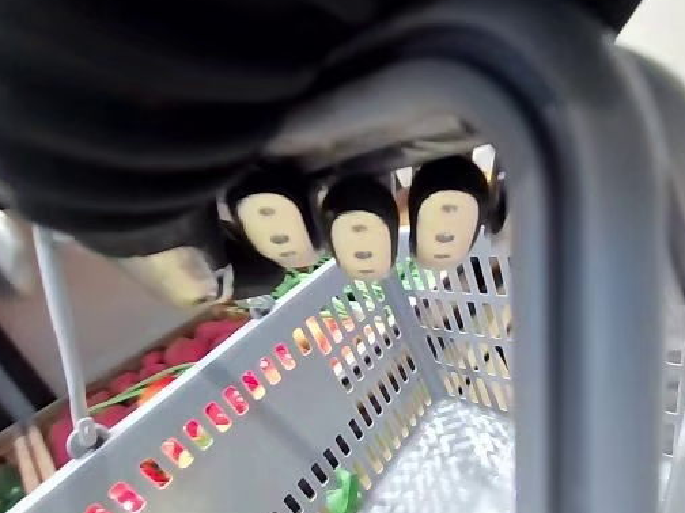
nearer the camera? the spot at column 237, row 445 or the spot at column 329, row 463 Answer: The spot at column 237, row 445.
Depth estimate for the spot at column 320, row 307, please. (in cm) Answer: 30.0 cm.
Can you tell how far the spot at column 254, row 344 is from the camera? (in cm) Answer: 26.3 cm.
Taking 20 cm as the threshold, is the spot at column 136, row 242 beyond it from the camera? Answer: No.
